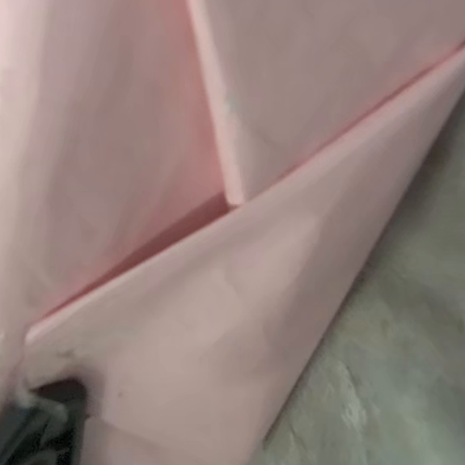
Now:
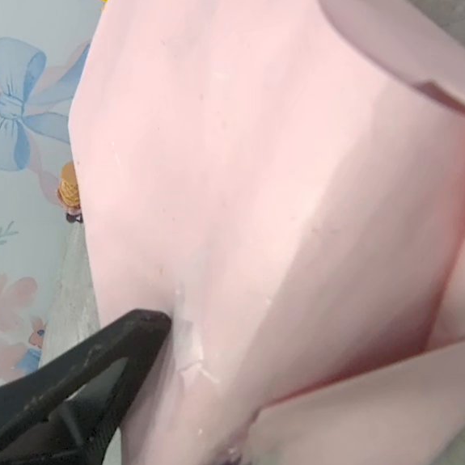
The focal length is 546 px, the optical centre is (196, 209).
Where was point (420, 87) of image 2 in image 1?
out of view
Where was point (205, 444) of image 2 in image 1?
out of view
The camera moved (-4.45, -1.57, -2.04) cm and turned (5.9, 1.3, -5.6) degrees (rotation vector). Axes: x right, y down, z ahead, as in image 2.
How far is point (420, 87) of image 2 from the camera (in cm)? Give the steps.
Match in image 1: out of view, so can't triangulate
Depth by eye ≈ 7.5 cm
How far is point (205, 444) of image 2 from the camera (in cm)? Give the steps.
Match in image 1: out of view, so can't triangulate
Depth by eye ≈ 11.3 cm
